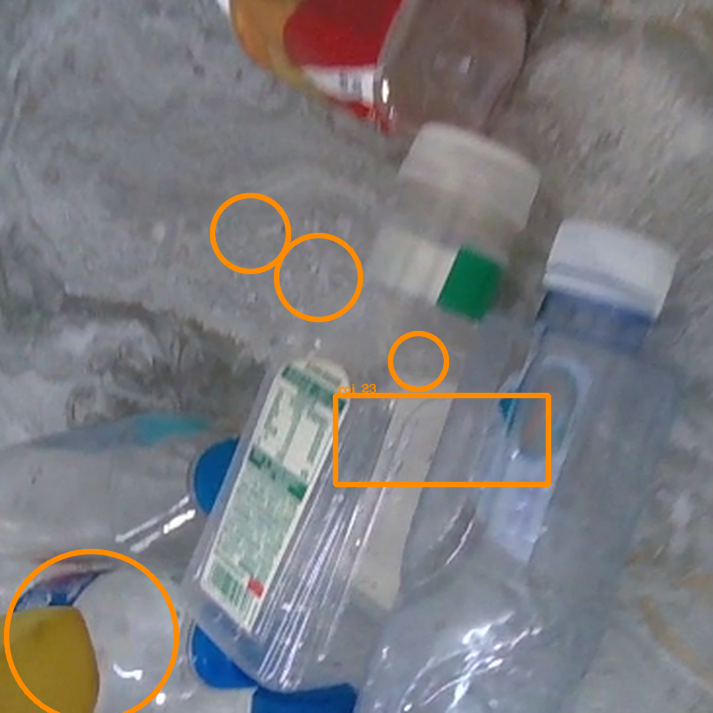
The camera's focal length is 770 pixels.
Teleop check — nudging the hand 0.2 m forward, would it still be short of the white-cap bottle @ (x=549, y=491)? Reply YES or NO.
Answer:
NO
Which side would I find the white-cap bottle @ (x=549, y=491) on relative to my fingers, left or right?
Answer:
Should be right.
